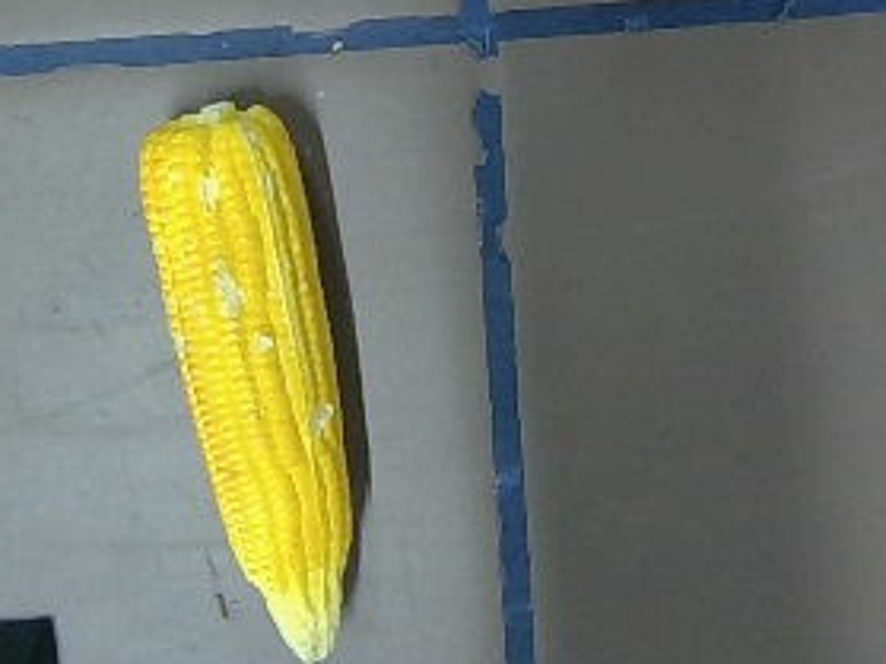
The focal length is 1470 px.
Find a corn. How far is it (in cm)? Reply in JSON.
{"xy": [223, 185], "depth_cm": 45.7}
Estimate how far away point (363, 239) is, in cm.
50.4
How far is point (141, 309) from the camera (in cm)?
50.8
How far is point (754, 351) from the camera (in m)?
0.504
